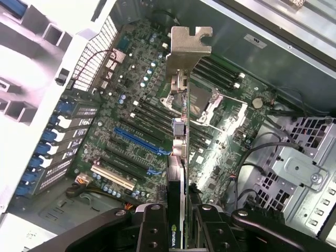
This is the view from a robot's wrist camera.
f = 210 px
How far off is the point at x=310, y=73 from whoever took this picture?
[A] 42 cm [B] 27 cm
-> [B]
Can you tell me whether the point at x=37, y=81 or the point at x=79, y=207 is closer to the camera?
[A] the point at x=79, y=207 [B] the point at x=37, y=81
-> [A]
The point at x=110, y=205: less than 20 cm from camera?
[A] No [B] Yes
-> [A]
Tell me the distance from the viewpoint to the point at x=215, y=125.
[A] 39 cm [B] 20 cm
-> [A]
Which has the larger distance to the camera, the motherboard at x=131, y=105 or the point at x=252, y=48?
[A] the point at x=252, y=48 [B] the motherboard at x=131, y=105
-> [B]
